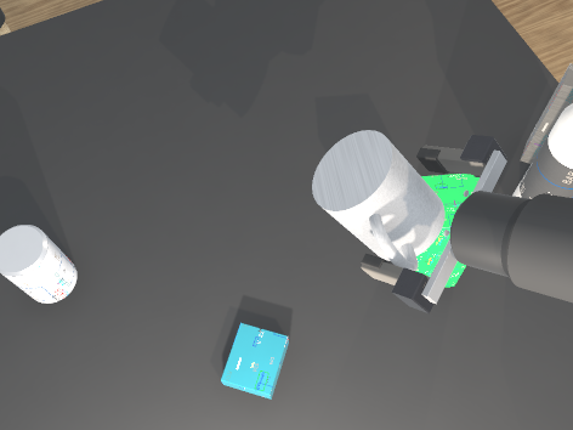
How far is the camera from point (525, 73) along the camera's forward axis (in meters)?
0.97

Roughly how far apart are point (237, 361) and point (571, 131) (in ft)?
1.59

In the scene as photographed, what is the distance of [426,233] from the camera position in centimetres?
51.1

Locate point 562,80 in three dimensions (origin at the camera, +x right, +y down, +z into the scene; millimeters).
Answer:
(353, -170, 765)

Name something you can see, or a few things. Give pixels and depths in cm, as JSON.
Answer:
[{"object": "box", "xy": [255, 361], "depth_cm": 73.6}, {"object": "can", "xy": [34, 264], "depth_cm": 72.8}, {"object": "mug", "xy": [379, 197], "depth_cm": 46.5}]

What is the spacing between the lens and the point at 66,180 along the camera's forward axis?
91.7 cm

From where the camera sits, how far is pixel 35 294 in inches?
30.80

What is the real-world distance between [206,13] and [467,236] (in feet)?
2.63

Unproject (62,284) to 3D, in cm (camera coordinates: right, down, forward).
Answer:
(-31.1, 9.7, 79.5)

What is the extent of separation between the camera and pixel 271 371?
2.390 ft

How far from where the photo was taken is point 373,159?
0.48m

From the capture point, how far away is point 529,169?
78.9 cm

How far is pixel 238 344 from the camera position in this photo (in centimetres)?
74.7

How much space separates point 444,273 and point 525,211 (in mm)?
79

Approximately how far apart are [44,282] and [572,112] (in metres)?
0.69
